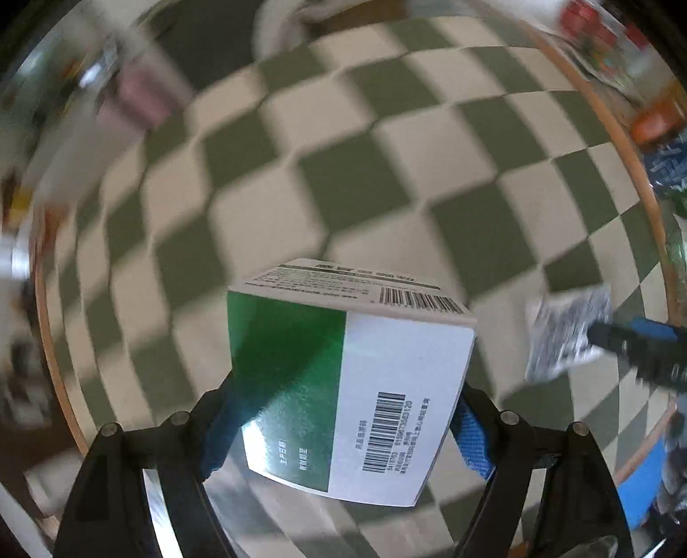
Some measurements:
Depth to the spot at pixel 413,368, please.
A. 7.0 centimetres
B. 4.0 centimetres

A

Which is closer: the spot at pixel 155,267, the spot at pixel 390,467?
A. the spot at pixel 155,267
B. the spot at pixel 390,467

B

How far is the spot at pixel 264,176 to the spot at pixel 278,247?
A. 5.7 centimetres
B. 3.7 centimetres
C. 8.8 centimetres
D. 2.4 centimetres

C

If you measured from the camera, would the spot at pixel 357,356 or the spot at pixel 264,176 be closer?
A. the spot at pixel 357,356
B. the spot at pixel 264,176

A

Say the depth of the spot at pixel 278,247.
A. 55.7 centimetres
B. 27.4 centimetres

B

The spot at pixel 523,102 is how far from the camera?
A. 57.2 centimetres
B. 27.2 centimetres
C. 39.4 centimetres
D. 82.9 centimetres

B

